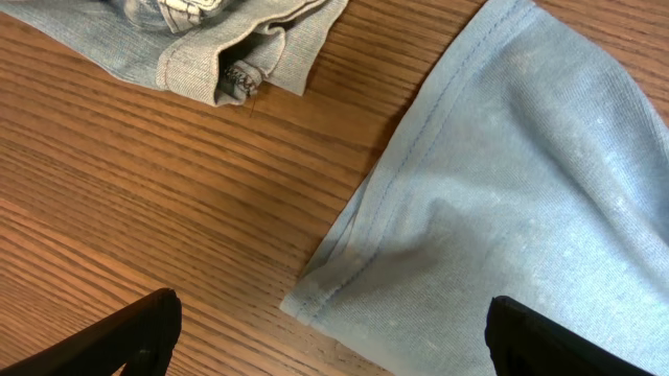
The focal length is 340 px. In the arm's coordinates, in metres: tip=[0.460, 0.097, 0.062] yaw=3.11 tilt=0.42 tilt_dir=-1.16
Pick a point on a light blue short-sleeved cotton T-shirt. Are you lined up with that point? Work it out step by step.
Light blue short-sleeved cotton T-shirt: at (509, 203)
Going straight down, the gripper lands at: (359, 249)
Error right in the picture ~ 0.064 m
Error up in the picture ~ 0.025 m
Picture right, in the arm's axes = (cos(yaw), sin(yaw)) = (cos(3.11), sin(3.11)) = (-1.000, 0.032)
Picture up, in the arm's axes = (-sin(yaw), cos(yaw)) = (-0.032, -1.000)
Move = error right * picture right + error up * picture up = 0.064 * (-1.000, 0.032) + 0.025 * (-0.032, -1.000) = (-0.065, -0.023) m
New position = tip + move = (0.460, 0.097) + (-0.065, -0.023) = (0.395, 0.074) m
Length of the move = sqrt((-0.065)**2 + (-0.023)**2) = 0.069 m
Lined up (within 0.02 m)? 0.069 >= 0.02, so no
